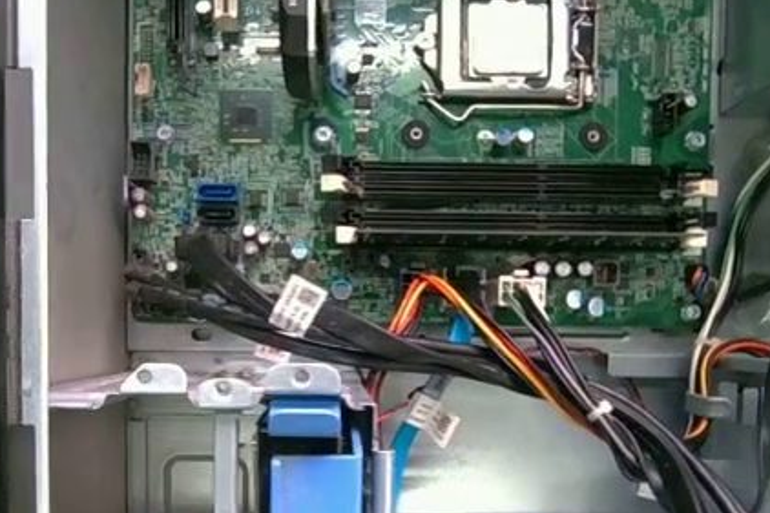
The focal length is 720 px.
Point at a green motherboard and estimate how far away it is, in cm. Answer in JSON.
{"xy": [216, 119], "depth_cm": 30.3}
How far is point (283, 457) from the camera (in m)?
0.168
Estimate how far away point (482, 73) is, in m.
0.298
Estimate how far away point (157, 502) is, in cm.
32.3
